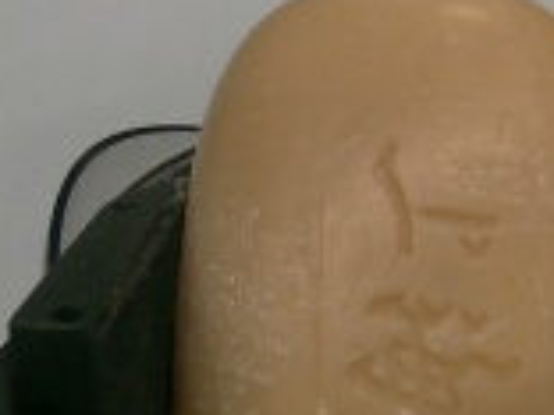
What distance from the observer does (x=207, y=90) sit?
0.234 metres

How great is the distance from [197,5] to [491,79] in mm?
186

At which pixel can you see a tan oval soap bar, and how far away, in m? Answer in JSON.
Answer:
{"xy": [427, 299], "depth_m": 0.073}

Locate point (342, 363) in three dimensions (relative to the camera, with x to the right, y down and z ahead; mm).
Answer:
(6, 15, 73)

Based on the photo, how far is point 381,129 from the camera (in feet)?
0.261

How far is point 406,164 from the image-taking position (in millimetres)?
78

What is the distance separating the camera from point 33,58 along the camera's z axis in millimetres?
243

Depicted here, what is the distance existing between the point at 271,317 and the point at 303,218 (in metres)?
0.010

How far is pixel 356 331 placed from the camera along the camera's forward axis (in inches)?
2.88

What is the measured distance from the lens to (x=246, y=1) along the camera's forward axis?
0.253 meters

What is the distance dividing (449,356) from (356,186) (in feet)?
0.063

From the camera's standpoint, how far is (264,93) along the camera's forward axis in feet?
0.283

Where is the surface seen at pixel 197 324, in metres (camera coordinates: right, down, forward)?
(-0.008, 0.012, 0.081)

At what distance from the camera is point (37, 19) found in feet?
0.826

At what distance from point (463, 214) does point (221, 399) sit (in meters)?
0.030
